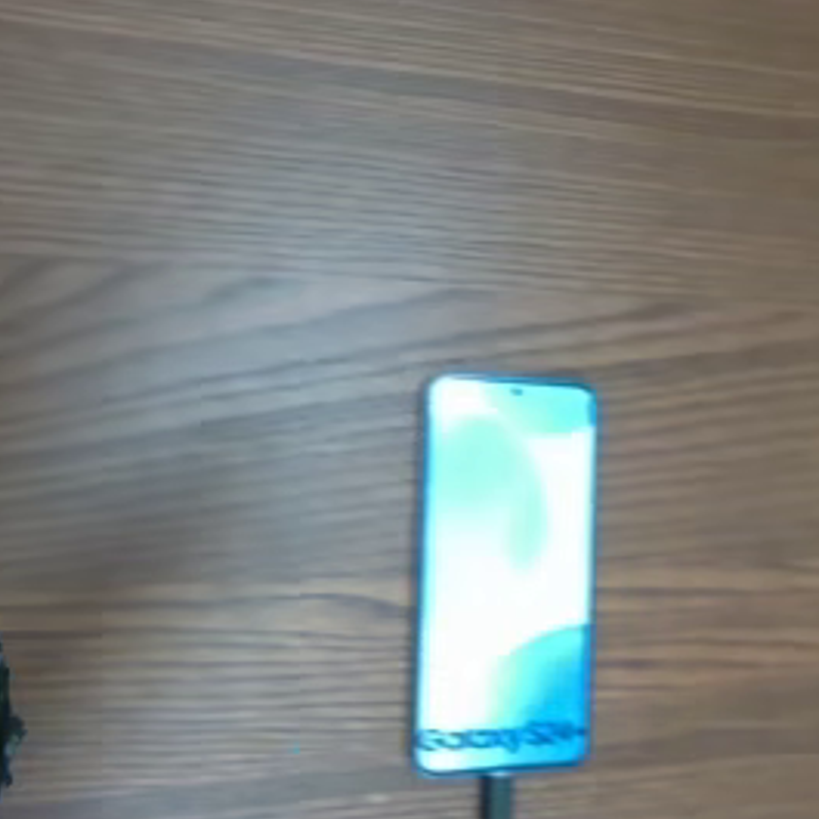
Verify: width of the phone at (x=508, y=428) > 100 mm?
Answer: No
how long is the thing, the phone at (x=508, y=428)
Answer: 16 cm
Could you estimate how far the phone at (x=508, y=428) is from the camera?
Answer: 42 cm
